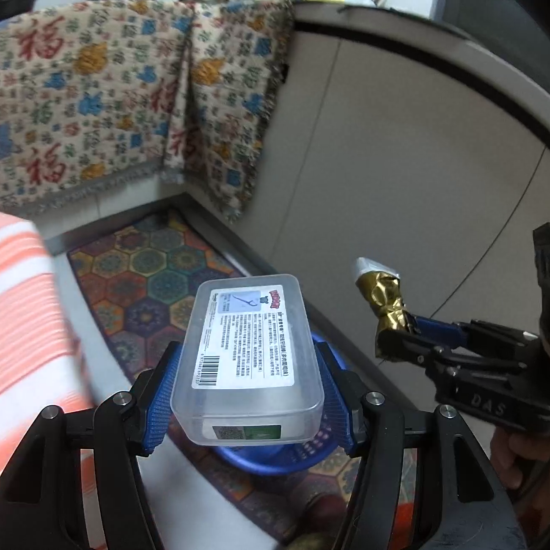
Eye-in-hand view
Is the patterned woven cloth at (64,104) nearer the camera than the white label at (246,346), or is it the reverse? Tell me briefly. The white label is closer to the camera.
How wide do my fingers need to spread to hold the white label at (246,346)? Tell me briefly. Just about 37 millimetres.
